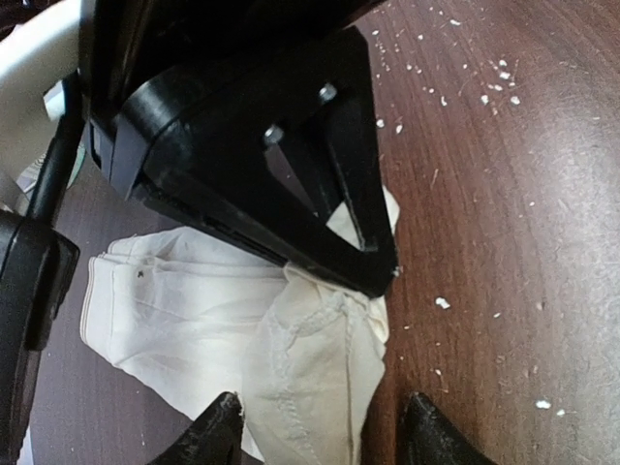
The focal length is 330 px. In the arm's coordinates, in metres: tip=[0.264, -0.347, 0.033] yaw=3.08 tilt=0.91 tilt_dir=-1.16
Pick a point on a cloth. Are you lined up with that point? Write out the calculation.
Cloth: at (186, 312)
Going straight down, the gripper lands at: (322, 411)
Gap right in the picture ≈ -0.076 m
Gap up in the picture ≈ 0.035 m
Picture right, in the arm's axes = (cos(yaw), sin(yaw)) = (cos(3.08), sin(3.08)) = (-0.998, 0.062)
Picture up, in the arm's axes = (-sin(yaw), cos(yaw)) = (-0.062, -0.998)
Move = gap right × picture right + gap up × picture up = -0.076 × (-0.998, 0.062) + 0.035 × (-0.062, -0.998) = (0.074, -0.040) m
Target = tip + move = (0.264, -0.347) + (0.074, -0.040) = (0.338, -0.387) m
Length of the move = √(0.074² + (-0.040)²) = 0.084 m
Lined up (within 0.02 m)? 0.084 ≥ 0.02, so no
